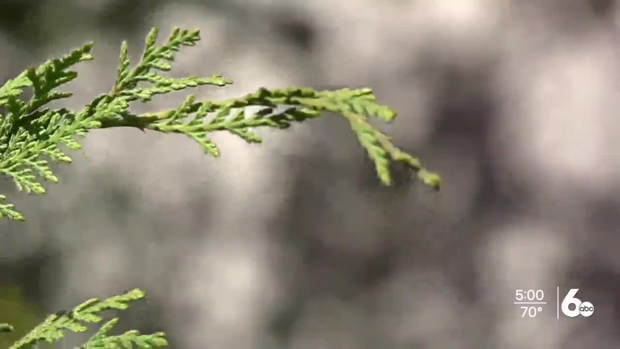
Depth of the evergreen branch near (283, 119) from the viewer? In cm, please. Answer in a sentence.
The evergreen branch near (283, 119) sits about 15.0 cm away.
